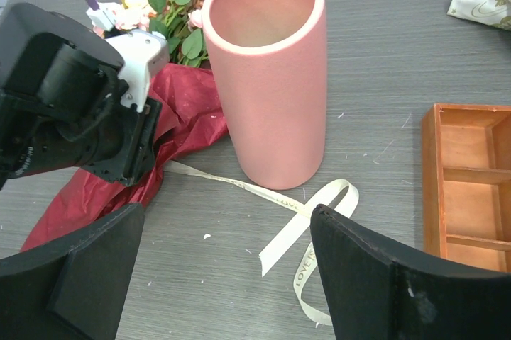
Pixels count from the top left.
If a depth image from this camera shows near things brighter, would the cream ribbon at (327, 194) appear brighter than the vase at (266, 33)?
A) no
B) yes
A)

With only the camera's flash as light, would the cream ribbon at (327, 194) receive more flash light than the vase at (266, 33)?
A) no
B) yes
A)

